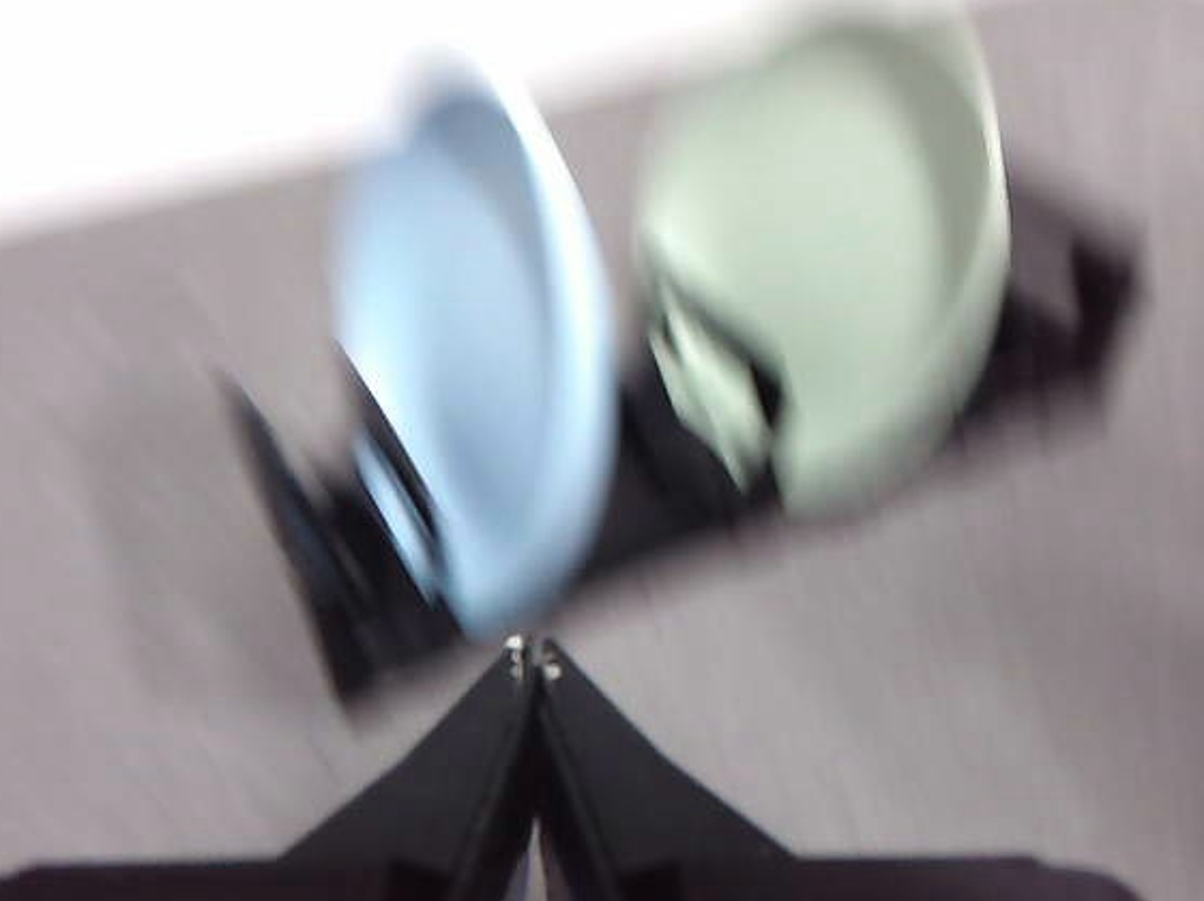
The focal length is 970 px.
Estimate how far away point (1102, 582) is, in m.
0.42
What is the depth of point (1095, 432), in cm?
49.2
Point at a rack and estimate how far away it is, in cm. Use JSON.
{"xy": [1076, 305], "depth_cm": 45.3}
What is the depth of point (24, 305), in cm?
66.2
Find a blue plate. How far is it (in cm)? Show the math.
Pixel: (477, 346)
Edge pixels: (434, 77), (523, 623)
Span in pixels = sqrt((523 - 434)^2 + (623 - 77)^2) = 553 px
True span ≈ 21.4 cm
Distance from the camera = focal length * true span / span in pixels = 970 * 21.4 / 553 = 37.5 cm
